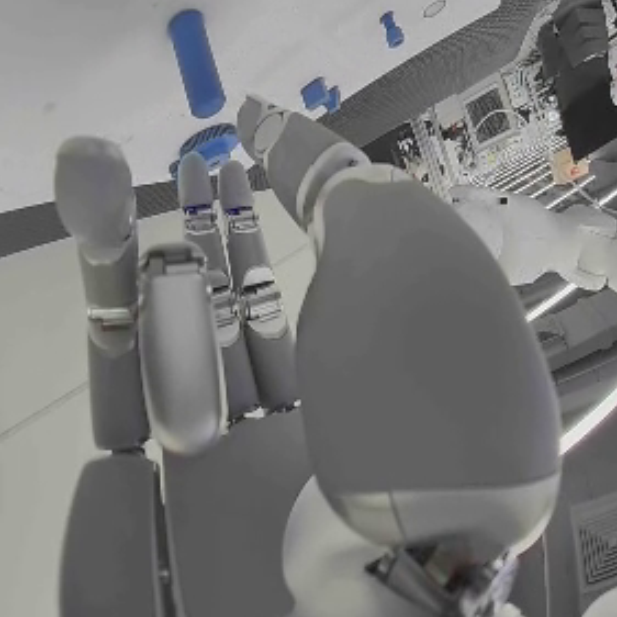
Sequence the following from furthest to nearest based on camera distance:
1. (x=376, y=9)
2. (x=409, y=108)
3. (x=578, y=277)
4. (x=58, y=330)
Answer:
(x=58, y=330) > (x=409, y=108) > (x=578, y=277) > (x=376, y=9)

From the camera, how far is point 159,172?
0.27 m

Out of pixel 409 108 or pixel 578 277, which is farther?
pixel 409 108

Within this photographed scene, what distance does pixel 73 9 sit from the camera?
0.06 metres

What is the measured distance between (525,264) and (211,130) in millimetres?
392

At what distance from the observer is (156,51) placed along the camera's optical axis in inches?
4.27

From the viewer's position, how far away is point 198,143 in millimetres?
231

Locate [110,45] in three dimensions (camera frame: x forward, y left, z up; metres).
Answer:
(0.089, 0.088, 0.087)

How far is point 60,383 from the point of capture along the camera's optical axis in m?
0.82

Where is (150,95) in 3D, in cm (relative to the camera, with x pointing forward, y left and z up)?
(13.9, 9.5, 9.5)

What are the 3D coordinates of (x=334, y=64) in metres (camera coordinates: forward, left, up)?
(0.213, -0.022, 0.164)

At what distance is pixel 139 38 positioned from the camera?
95 mm

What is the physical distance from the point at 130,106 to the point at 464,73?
52.7 centimetres

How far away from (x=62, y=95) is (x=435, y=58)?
39.3cm

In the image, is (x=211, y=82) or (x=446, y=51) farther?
(x=446, y=51)

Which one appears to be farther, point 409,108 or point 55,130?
point 409,108

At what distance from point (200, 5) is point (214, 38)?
0.088ft

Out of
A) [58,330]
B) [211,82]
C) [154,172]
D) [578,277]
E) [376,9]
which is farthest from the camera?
[58,330]

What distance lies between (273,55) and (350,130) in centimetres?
34.0

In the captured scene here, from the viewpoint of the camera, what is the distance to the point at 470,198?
0.31 meters

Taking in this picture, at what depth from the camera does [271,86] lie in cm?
20.7

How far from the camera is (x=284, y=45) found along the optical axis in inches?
6.25

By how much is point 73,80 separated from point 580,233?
1.971 feet
